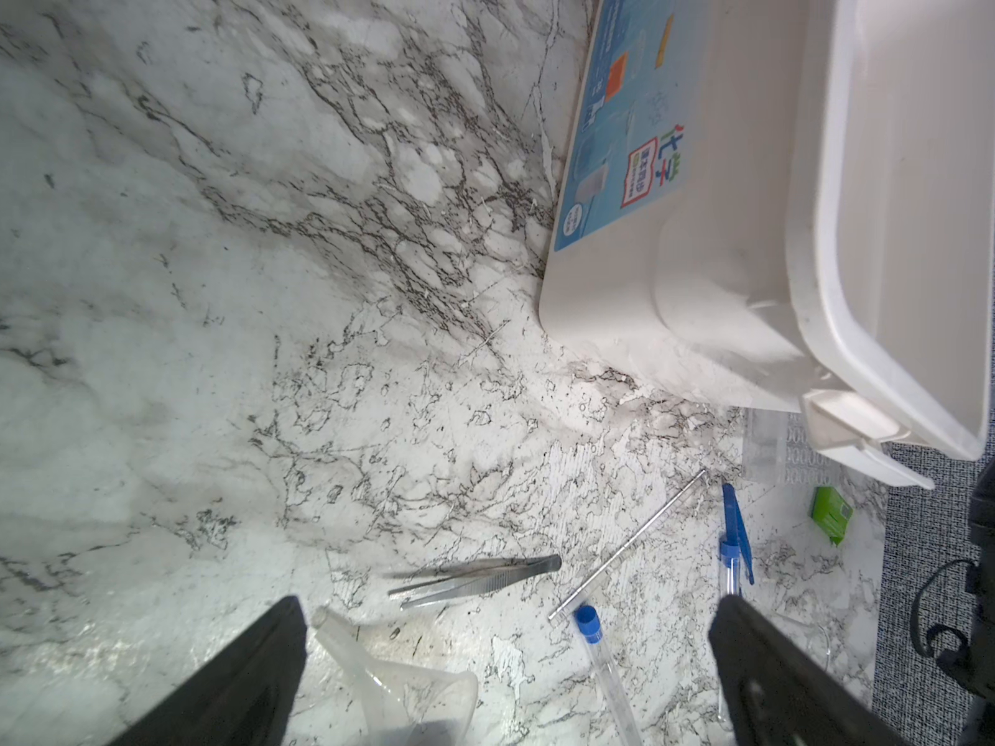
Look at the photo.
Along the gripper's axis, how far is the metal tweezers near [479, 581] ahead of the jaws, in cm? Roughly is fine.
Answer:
Around 11cm
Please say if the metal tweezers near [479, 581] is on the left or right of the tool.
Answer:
Left
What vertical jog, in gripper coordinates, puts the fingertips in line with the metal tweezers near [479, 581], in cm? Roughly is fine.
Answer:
Down: 12cm
